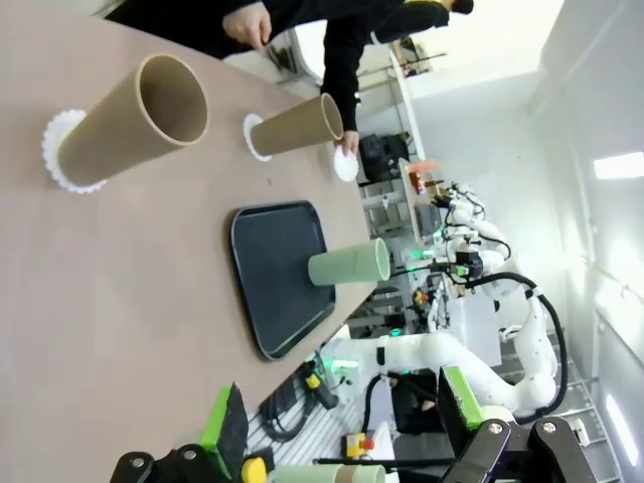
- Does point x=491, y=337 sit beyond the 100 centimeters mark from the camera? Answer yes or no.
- Yes
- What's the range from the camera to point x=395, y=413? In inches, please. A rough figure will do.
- 98 inches
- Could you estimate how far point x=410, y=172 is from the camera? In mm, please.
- 2414 millimeters
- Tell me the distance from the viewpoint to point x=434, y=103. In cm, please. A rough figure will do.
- 386 centimeters
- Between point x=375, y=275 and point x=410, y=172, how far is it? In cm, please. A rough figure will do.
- 185 centimeters
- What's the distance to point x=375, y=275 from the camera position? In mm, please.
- 718 millimeters
